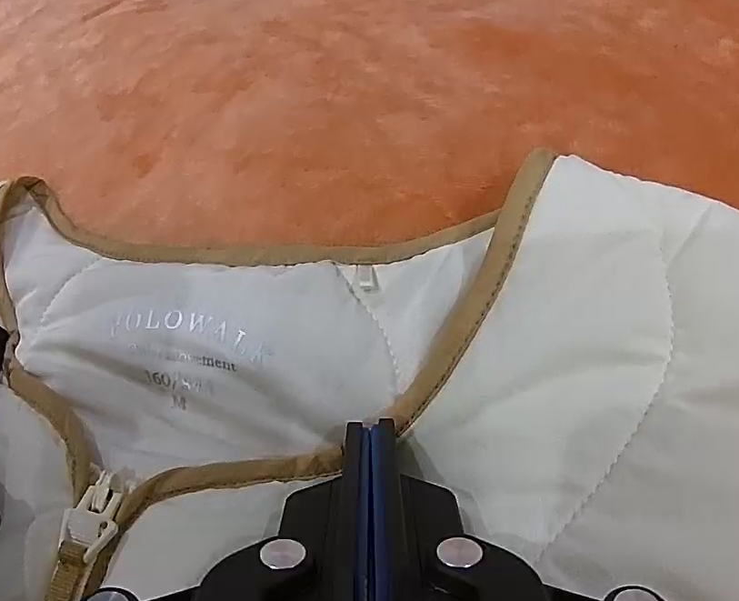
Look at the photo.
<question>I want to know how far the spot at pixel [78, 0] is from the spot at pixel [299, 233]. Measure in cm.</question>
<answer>31.8</answer>
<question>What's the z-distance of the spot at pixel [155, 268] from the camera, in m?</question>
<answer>0.143</answer>
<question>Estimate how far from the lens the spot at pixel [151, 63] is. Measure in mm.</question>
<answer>223</answer>
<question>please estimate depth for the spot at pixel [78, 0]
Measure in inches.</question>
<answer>12.5</answer>
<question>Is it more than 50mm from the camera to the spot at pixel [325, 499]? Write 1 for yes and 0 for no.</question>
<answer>1</answer>
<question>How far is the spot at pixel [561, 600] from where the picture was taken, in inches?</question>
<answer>2.7</answer>
